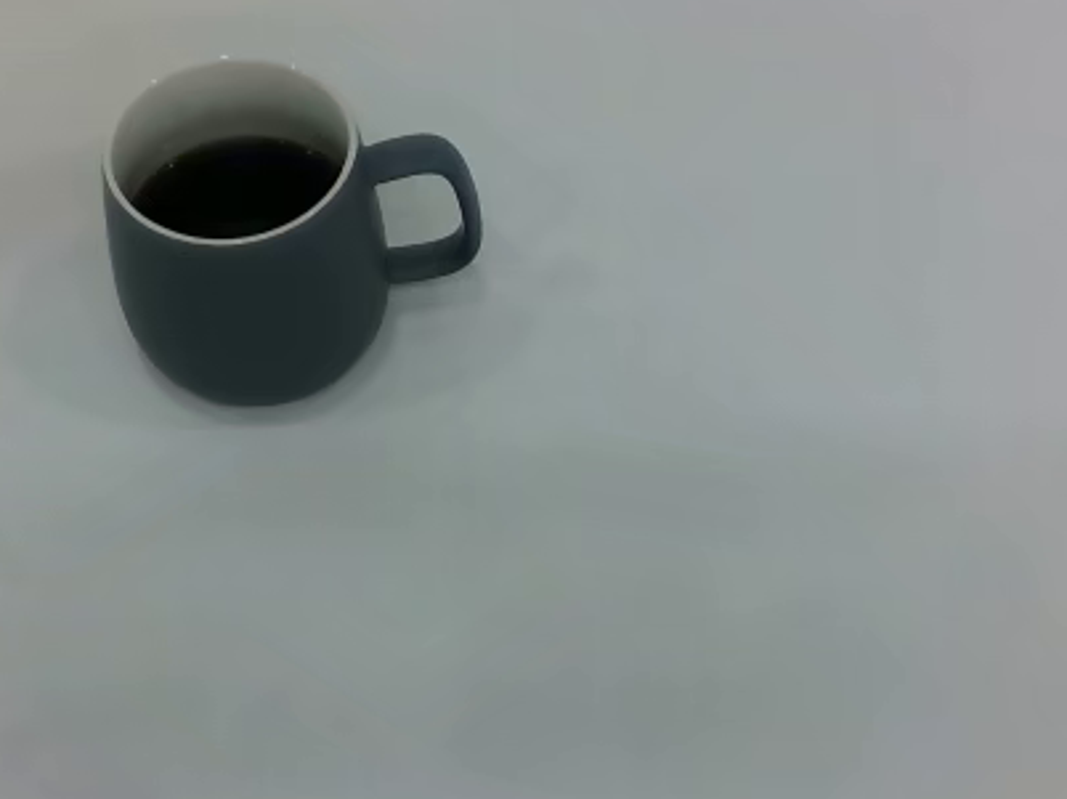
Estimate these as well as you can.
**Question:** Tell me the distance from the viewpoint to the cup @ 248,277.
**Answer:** Roughly 51.5 cm.

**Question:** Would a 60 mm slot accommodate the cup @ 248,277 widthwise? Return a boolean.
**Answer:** false

